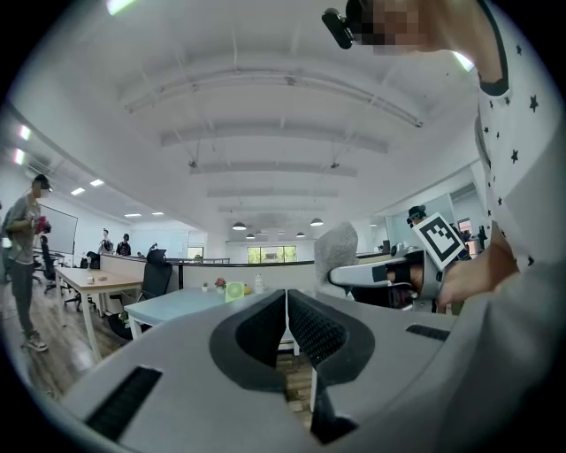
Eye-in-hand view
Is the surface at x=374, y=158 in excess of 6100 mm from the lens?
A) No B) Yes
A)

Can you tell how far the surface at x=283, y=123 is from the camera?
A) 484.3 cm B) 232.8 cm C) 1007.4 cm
B)

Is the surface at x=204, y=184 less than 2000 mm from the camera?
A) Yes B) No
B)

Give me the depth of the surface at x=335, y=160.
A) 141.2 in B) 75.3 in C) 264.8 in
A)

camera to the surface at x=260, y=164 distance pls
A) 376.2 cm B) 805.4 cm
A)

